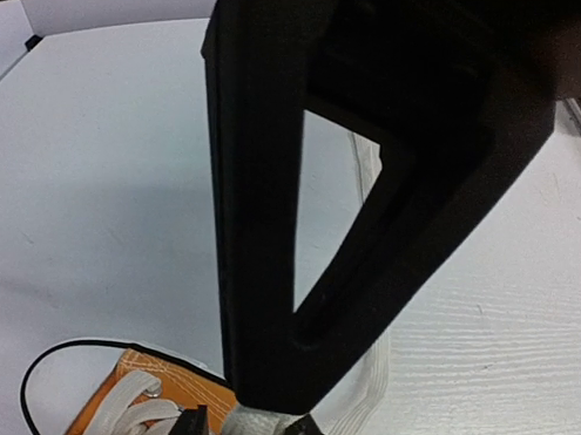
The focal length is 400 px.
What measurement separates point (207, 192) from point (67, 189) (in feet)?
0.399

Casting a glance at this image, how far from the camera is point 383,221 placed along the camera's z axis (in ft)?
0.253

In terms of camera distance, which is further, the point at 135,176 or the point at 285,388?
the point at 135,176

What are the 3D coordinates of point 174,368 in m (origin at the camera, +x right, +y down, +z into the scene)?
(-0.053, 0.071, 0.171)

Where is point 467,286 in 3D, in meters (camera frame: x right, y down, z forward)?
(0.111, 0.042, 0.231)

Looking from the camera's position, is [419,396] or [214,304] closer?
[419,396]

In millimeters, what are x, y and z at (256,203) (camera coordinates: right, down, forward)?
(-5, -2, 58)

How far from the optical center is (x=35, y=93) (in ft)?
1.292

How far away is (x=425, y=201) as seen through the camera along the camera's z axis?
0.070 m

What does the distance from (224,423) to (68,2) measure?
26.20 inches

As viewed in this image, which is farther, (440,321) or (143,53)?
(143,53)

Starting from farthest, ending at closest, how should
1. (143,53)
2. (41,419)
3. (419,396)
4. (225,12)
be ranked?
(143,53) > (419,396) > (41,419) > (225,12)

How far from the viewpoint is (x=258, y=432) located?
0.076 metres

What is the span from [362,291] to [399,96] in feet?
0.114

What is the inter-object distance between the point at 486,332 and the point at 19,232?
0.336m

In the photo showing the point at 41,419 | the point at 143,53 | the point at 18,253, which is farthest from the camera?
the point at 143,53

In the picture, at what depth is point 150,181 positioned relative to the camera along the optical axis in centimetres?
29.2

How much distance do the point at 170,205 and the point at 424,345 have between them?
19.1cm

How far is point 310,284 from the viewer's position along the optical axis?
23.6 centimetres

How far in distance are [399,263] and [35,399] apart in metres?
0.176

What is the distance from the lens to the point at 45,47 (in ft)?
1.572

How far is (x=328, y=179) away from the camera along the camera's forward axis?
28.8 centimetres

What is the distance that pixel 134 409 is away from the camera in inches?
5.58
